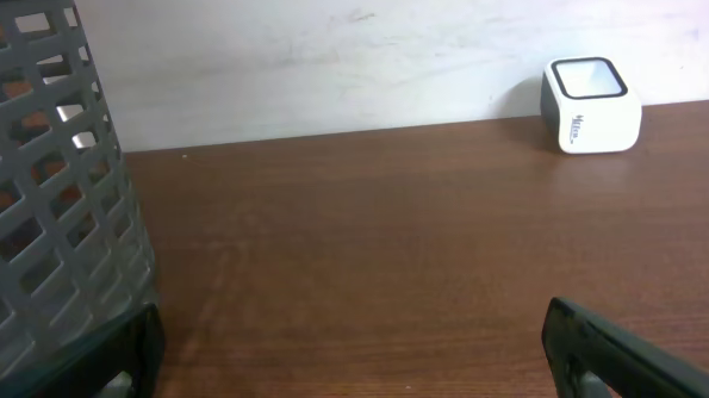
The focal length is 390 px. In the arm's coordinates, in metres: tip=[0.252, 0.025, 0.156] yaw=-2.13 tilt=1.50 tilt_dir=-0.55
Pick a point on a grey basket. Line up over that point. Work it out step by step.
Grey basket: pixel (62, 247)
Going straight down, the gripper lands: below the picture
Error right in the picture ~ -0.179 m
Error up in the picture ~ 0.110 m
Picture right, in the arm's axes = (cos(yaw), sin(yaw)) = (cos(-2.13), sin(-2.13)) = (-0.531, -0.848)
Picture up, in the arm's axes = (-sin(yaw), cos(yaw)) = (0.848, -0.531)
Move = error right * picture right + error up * picture up = -0.179 * (-0.531, -0.848) + 0.110 * (0.848, -0.531) = (0.188, 0.093) m
Target = tip + move = (0.252, 0.025) + (0.188, 0.093) = (0.440, 0.118) m
Length of the move = sqrt(0.188**2 + 0.093**2) = 0.210 m
Lined up to begin with (within 0.02 m)? 0.210 >= 0.02, so no
